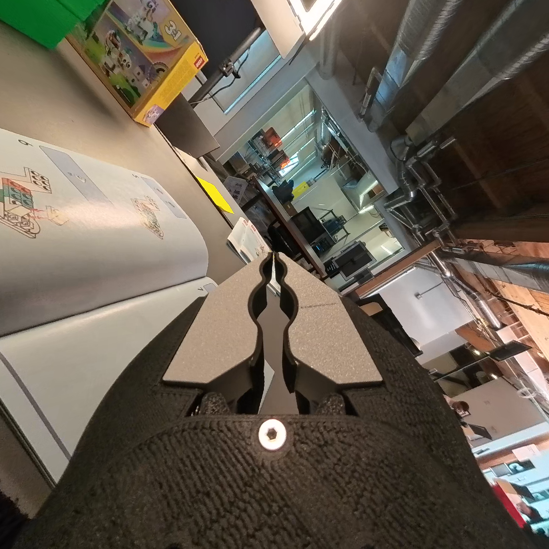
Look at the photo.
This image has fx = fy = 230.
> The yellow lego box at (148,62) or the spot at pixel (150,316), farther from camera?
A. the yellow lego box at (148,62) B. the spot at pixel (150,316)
A
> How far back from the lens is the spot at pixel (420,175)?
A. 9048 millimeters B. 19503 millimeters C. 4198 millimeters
C
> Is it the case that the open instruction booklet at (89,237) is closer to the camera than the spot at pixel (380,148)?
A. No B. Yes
B
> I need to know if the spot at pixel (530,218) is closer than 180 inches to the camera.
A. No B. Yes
B
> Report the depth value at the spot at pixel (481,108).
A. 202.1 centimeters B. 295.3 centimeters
B
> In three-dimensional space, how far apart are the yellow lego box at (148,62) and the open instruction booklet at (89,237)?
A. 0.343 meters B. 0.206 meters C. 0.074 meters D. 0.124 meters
A
